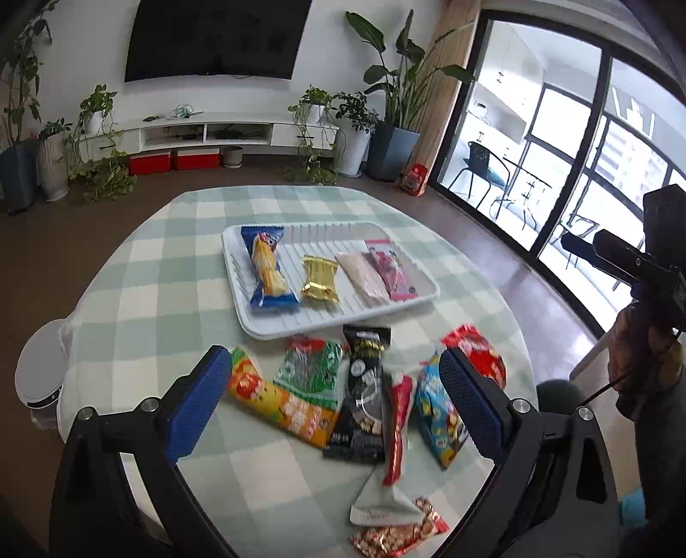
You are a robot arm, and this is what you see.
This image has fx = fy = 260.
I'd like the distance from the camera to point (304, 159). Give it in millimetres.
roughly 1865 millimetres
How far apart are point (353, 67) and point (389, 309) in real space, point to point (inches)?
roughly 90.5 inches
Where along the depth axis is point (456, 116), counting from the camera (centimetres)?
roughly 211.3 centimetres
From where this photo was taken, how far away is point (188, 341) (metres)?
roughly 0.244 metres
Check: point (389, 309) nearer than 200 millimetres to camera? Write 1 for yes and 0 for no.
0
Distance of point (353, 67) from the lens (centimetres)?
roughly 174.1 centimetres
